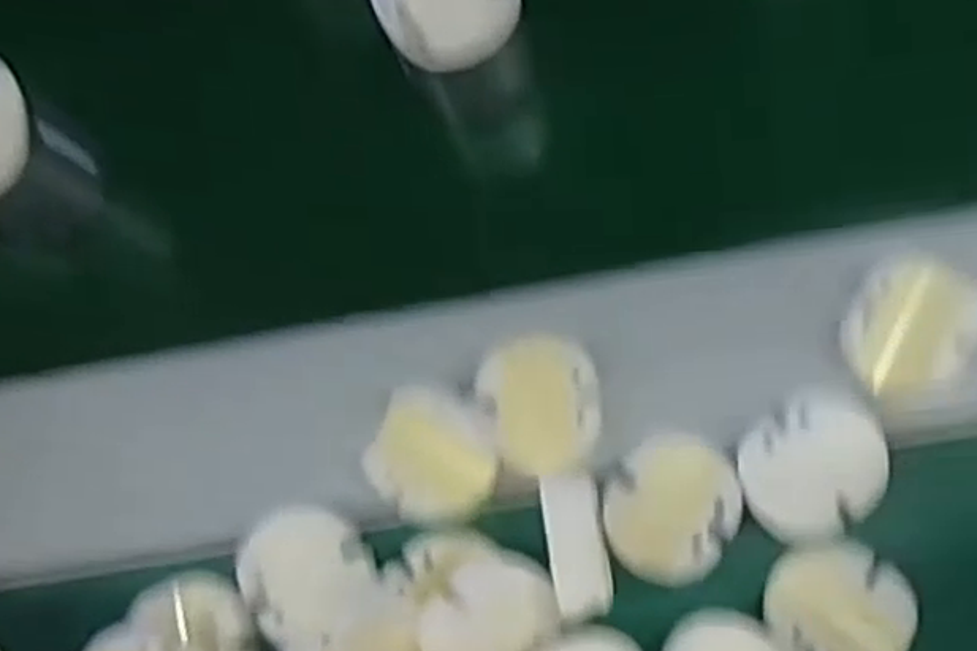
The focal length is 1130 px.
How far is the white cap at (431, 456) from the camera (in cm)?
22.8
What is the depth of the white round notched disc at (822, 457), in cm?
22.1
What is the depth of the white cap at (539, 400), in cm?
23.0
